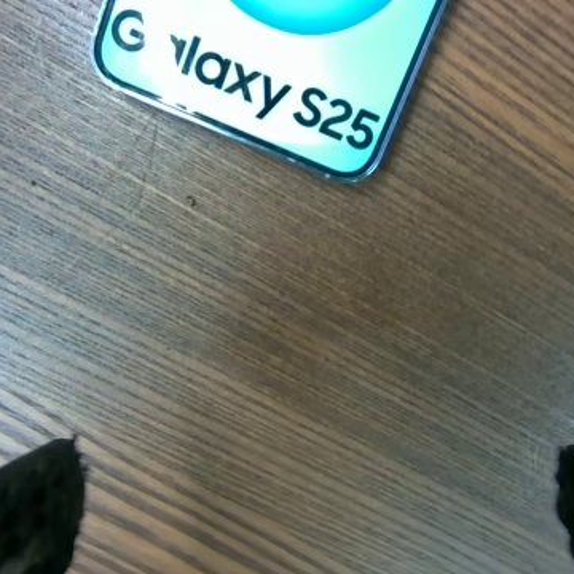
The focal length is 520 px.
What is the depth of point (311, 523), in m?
0.15
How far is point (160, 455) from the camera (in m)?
0.14
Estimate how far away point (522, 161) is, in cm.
13.1
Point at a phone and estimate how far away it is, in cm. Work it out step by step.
Pixel: (289, 72)
Edge pixels: (120, 90), (410, 90)
Size in pixels = 410 − 120 = 290 px
Actual size ≈ 6.6 cm
Distance = focal length × actual size / size in pixels = 520 × 6.6 / 290 = 11.8 cm
